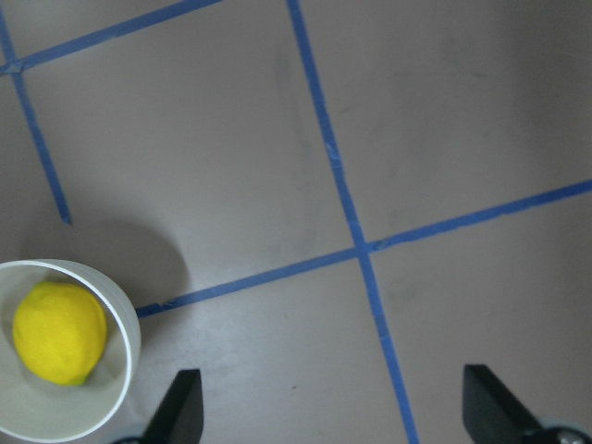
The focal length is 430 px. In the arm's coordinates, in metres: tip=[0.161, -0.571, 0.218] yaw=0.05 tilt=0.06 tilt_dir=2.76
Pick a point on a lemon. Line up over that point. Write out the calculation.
Lemon: pixel (60, 323)
Spot straight below the gripper: (325, 265)
Offset right in the picture: about -0.211 m
Offset up in the picture: about -0.033 m
Picture right, in the arm's axes = (cos(yaw), sin(yaw)) = (cos(0.05), sin(0.05)) = (0.999, 0.050)
Picture up, in the arm's axes = (-sin(yaw), cos(yaw)) = (-0.050, 0.999)
Move = offset right * picture right + offset up * picture up = -0.211 * (0.999, 0.050) + (-0.033) * (-0.050, 0.999) = (-0.209, -0.044) m
Goal = tip + move = (0.161, -0.571) + (-0.209, -0.044) = (-0.048, -0.615) m
Length of the move = sqrt((-0.209)^2 + (-0.044)^2) = 0.214 m
Lined up before the move (within 0.02 m)? 0.214 >= 0.02, so no
